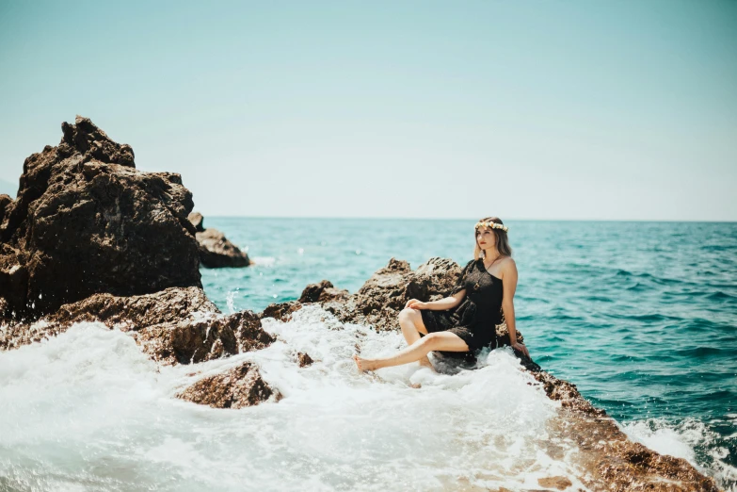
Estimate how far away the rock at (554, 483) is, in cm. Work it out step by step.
Opposite edges: (538, 483), (572, 483)
Actual size ~ 28.7 cm
Apparent size = 572 - 538 = 34 px
Focal length ~ 470 px
Depth = focal length * actual size / apparent size = 470 * 28.7 / 34 = 396.7 cm
